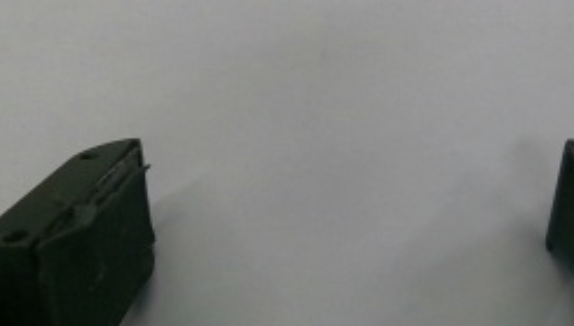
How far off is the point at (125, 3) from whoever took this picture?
13.7 cm
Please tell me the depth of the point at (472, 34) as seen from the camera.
12.9 cm
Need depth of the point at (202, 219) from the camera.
10.9 cm
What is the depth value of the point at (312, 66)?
12.6 cm
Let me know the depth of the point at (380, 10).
13.3 cm
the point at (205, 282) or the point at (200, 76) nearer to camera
the point at (205, 282)
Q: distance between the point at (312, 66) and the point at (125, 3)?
5.3 cm
